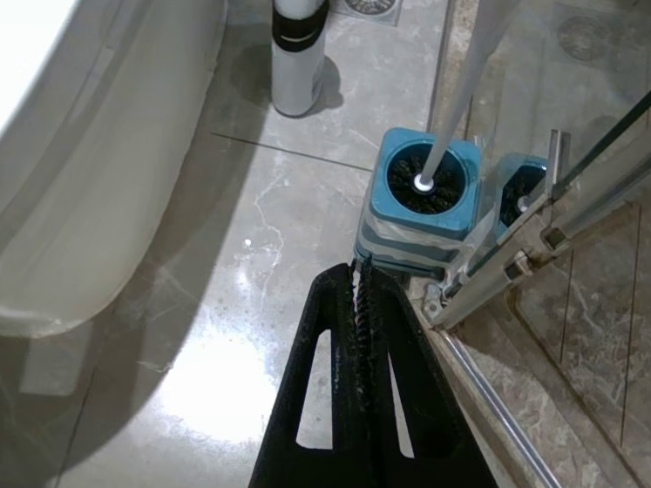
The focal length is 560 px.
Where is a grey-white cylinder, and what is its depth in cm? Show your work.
Position in the image: (296, 67)
Opposite edges: (271, 57), (324, 57)
Apparent span = 324 - 271 = 53 px
Physical span ≈ 6.3 cm
Depth = focal length · physical span / apparent span = 560 · 6.3 / 53 = 66.6 cm
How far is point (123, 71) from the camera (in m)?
0.438
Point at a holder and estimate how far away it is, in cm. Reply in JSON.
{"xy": [426, 185], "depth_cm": 55.8}
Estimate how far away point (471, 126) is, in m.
0.716
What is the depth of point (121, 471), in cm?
63.8
